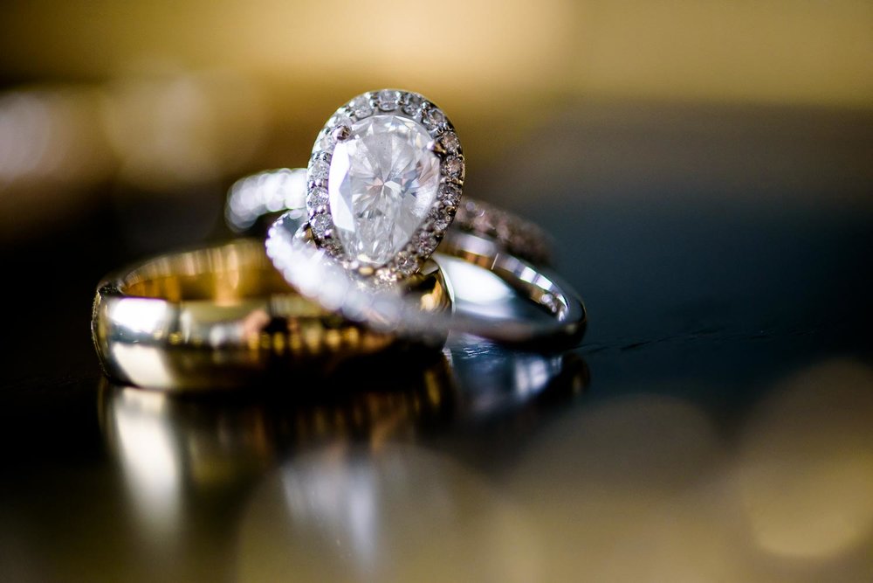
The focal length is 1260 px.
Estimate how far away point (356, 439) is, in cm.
6.6
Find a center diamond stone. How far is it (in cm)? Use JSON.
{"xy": [381, 185], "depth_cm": 7.6}
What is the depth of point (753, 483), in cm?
6.1
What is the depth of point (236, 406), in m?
0.071
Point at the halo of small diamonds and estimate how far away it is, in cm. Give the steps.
Pixel: (439, 203)
Endpoints: (373, 274), (401, 91)
Size in pixels = √((401 − 373)² + (274 − 91)²) = 185 px
Actual size ≈ 1.1 cm
Distance = focal length × actual size / size in pixels = 1260 × 1.1 / 185 = 7.5 cm
